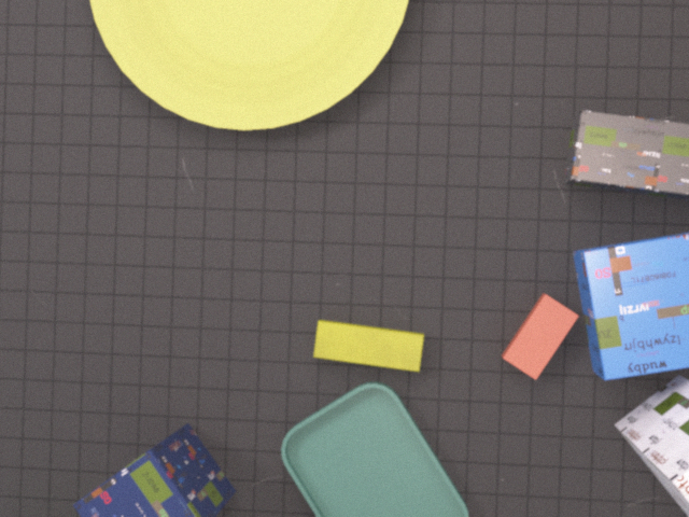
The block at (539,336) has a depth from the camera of 34.4 in.
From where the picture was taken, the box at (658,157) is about 32.9 in away.
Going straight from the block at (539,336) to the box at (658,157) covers 6.1 in.
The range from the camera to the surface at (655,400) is 34.2 in.
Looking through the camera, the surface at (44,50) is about 36.3 in away.
